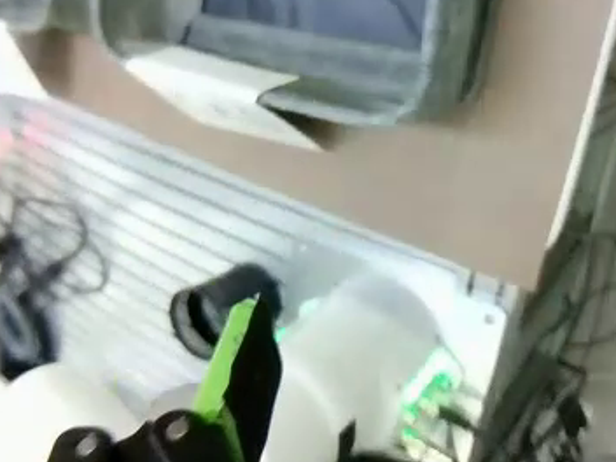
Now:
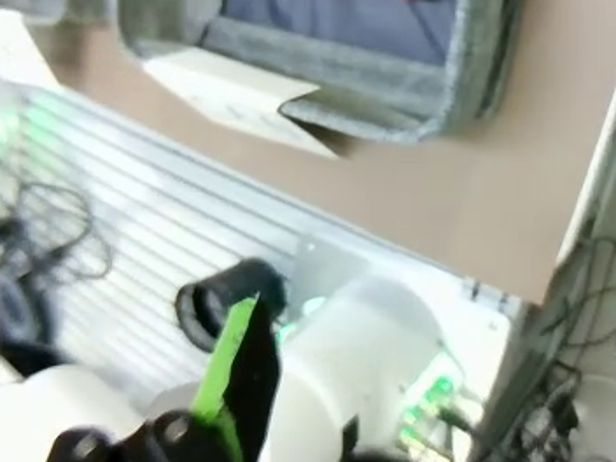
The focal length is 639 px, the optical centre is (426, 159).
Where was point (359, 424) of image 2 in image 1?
[357, 425]
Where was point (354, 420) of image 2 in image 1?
[351, 422]
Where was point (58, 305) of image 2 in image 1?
[57, 321]
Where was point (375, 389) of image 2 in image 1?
[373, 389]
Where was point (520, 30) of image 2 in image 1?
[500, 11]
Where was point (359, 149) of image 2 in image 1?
[342, 139]
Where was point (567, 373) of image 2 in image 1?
[573, 373]
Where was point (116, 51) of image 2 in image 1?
[100, 54]
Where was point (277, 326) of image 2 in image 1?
[275, 328]
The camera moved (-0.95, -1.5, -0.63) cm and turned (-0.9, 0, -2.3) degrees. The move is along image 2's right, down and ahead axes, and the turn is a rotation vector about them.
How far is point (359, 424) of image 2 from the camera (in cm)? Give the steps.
In image 1: (357, 425)
Lens distortion: too large to triangulate
Depth ≈ 49.7 cm
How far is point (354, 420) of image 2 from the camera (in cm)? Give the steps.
In image 1: (351, 422)
Lens distortion: too large to triangulate
Depth ≈ 48.9 cm
